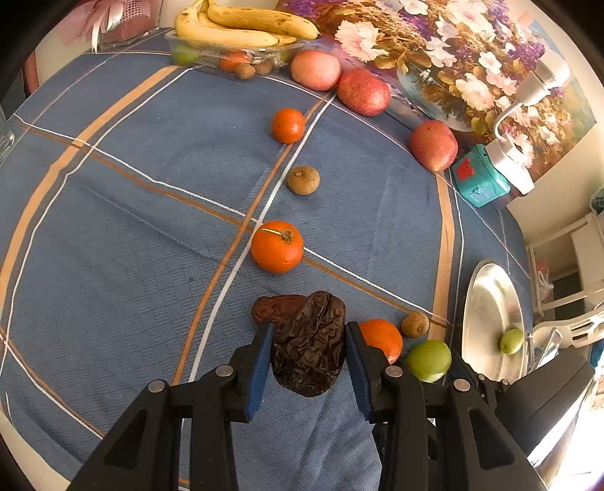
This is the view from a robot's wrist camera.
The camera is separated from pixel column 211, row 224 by 16 cm.
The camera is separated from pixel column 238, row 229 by 17 cm.
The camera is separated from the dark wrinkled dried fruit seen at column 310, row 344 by 11 cm.
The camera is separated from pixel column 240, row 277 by 16 cm.
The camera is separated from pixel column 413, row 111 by 30 cm.
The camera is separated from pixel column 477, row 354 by 23 cm.
